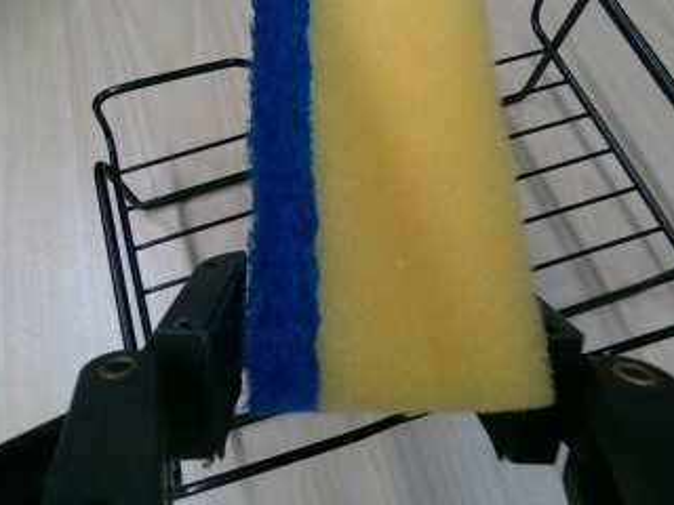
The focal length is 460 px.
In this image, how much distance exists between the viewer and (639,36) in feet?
0.559

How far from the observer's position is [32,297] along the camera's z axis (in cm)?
19.7

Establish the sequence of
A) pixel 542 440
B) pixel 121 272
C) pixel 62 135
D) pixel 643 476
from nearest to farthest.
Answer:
pixel 643 476 → pixel 542 440 → pixel 121 272 → pixel 62 135

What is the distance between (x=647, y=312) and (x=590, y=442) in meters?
0.164

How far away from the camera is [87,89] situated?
237 mm

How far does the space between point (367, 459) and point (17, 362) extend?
0.154 meters

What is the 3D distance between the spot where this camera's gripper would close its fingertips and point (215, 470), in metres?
0.111

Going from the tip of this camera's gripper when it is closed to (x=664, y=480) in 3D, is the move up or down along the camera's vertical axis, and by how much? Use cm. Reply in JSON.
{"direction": "down", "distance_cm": 1.8}

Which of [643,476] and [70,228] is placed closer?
[643,476]

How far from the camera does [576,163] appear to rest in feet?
0.745

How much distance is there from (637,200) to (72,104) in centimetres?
28.4

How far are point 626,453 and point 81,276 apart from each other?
0.209m

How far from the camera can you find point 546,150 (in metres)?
0.229

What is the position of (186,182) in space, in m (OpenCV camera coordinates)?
(-0.073, -0.034, 0.217)

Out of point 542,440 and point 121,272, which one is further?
point 121,272

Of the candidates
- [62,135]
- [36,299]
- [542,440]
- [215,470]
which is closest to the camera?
[542,440]

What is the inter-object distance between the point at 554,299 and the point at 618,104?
0.113 metres

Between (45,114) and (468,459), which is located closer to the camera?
(468,459)

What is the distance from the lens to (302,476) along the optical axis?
0.176m

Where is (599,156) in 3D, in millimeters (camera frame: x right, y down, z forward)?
(125, -46, 229)

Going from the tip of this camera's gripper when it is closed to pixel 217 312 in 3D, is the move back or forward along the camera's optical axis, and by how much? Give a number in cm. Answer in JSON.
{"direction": "back", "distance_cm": 3.7}

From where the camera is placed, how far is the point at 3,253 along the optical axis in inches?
8.03

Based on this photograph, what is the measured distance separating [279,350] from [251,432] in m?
0.143

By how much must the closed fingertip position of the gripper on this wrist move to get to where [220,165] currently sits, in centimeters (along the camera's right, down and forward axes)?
(-5.7, -4.9, 10.8)

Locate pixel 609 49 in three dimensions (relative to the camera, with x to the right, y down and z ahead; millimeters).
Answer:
(143, -108, 253)

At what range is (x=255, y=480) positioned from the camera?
0.572 feet

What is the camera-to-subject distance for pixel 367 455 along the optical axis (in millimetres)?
179
